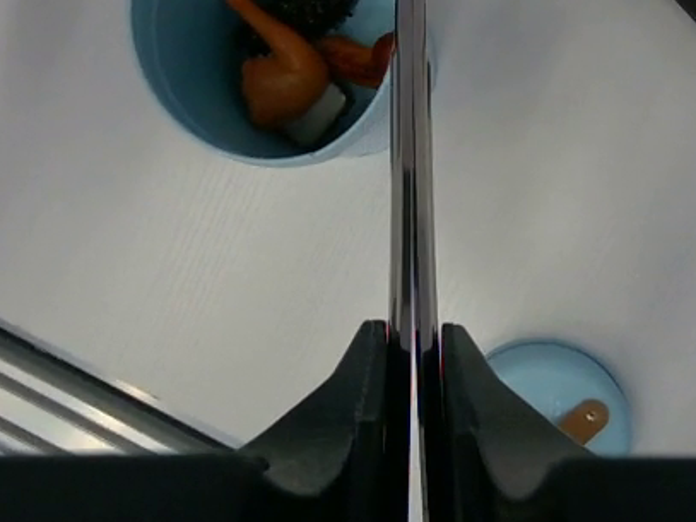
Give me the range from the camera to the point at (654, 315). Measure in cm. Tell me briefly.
About 38.3 centimeters from the camera.
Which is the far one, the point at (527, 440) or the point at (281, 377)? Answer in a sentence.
I think the point at (281, 377).
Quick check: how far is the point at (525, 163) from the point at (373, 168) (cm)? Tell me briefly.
Around 9.0 centimeters, point to point.
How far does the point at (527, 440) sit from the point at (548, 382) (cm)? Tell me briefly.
About 32.0 centimeters, straight-line.
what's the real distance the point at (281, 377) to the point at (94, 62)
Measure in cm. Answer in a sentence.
I'd say 22.6 centimeters.
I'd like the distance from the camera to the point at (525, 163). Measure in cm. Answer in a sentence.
The point at (525, 163) sits about 38.3 centimeters away.
